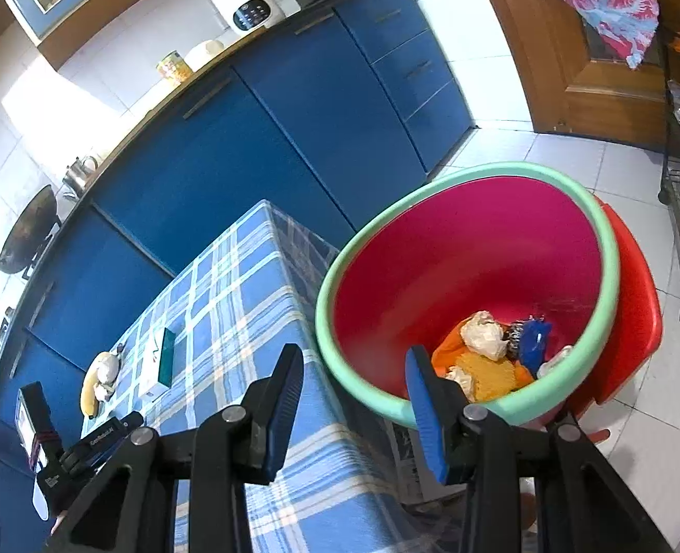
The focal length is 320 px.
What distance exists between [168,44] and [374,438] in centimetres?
139.2

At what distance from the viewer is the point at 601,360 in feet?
0.768

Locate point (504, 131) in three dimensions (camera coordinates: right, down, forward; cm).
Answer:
(69.0, -61.4, 111.9)

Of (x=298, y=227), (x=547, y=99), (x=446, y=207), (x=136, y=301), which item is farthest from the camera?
(x=547, y=99)

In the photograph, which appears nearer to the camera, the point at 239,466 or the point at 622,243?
the point at 239,466

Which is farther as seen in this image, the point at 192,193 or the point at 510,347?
the point at 192,193

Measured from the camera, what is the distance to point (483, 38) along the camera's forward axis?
82.9 cm

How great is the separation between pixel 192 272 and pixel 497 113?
127.6cm

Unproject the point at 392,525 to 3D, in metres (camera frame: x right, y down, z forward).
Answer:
(0.026, 0.135, 0.132)

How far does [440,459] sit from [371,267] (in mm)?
266

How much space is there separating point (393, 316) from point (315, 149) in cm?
64.9

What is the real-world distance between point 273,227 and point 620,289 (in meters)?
0.400

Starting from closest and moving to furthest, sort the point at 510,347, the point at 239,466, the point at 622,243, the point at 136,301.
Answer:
the point at 239,466 → the point at 622,243 → the point at 510,347 → the point at 136,301

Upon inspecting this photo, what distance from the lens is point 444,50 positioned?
0.990 metres

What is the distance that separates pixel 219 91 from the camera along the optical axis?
64.4 centimetres

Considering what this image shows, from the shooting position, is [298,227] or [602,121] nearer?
[298,227]

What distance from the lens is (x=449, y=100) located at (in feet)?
3.585

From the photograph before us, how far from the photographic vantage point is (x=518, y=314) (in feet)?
1.248

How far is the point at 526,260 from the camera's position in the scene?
0.315m

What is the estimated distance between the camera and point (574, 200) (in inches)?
7.73

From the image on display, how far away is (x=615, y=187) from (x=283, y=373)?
3.569 ft

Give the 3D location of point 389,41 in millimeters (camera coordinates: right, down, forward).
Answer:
(157, -792, 854)

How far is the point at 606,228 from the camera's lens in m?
0.159
